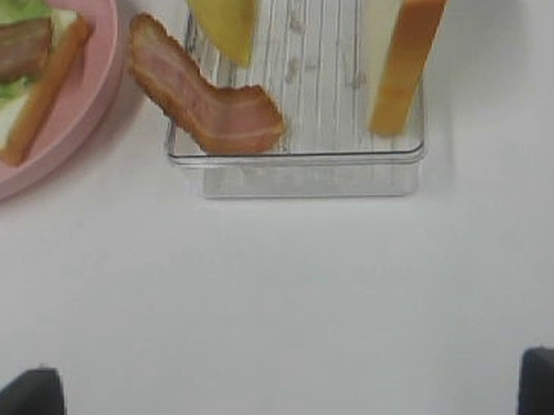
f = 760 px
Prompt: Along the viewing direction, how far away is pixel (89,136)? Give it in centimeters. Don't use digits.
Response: forty-six centimetres

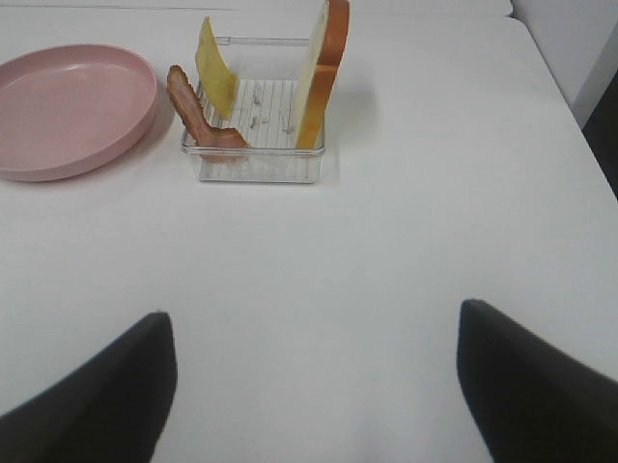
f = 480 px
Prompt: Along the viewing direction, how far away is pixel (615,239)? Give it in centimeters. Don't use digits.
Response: forty-three centimetres

